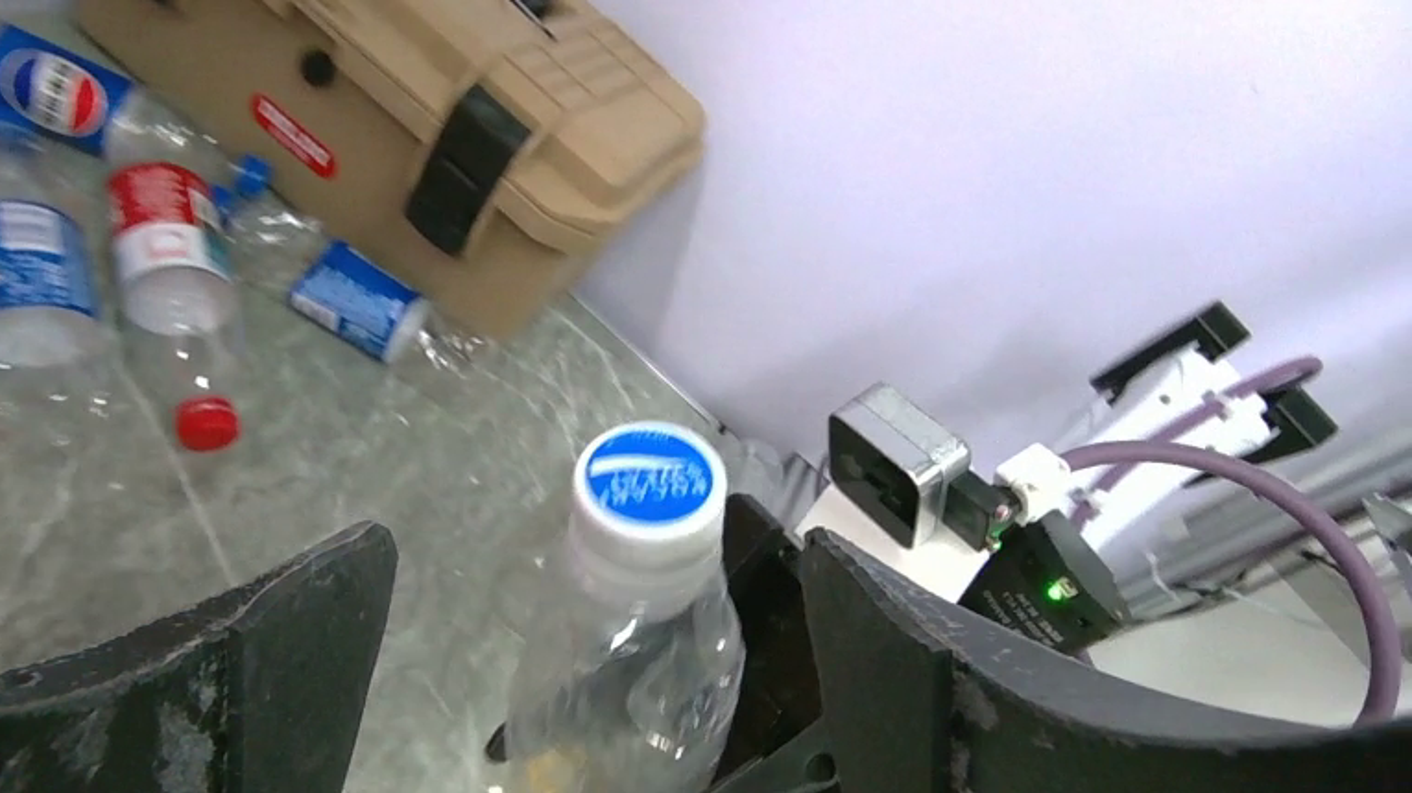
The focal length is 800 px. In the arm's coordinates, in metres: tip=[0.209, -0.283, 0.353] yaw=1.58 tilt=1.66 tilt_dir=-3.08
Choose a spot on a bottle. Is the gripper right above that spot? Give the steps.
Bottle: pixel (632, 659)
Where the gripper would land: (594, 541)
Error right in the picture: about 0.026 m
Error up in the picture: about -0.003 m
Picture right, in the arm's axes = (cos(yaw), sin(yaw)) = (cos(1.58), sin(1.58)) = (-0.009, 1.000)
Picture up, in the arm's axes = (-sin(yaw), cos(yaw)) = (-1.000, -0.009)
Move = error right * picture right + error up * picture up = 0.026 * (-0.009, 1.000) + (-0.003) * (-1.000, -0.009) = (0.003, 0.026) m
Target = tip + move = (0.209, -0.283) + (0.003, 0.026) = (0.212, -0.257) m
Distance to move = sqrt(0.003^2 + 0.026^2) = 0.026 m
Lined up (within 0.02 m)? 0.026 >= 0.02, so no
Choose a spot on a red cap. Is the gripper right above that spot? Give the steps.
Red cap: pixel (202, 415)
Where the gripper would land: (594, 541)
Error right in the picture: about -0.101 m
Error up in the picture: about 0.230 m
Picture right, in the arm's axes = (cos(yaw), sin(yaw)) = (cos(1.58), sin(1.58)) = (-0.009, 1.000)
Picture up, in the arm's axes = (-sin(yaw), cos(yaw)) = (-1.000, -0.009)
Move = error right * picture right + error up * picture up = -0.101 * (-0.009, 1.000) + 0.230 * (-1.000, -0.009) = (-0.229, -0.103) m
Target = tip + move = (0.209, -0.283) + (-0.229, -0.103) = (-0.020, -0.386) m
Distance to move = sqrt((-0.229)^2 + (-0.103)^2) = 0.251 m
Lined up (within 0.02 m)? 0.251 >= 0.02, so no
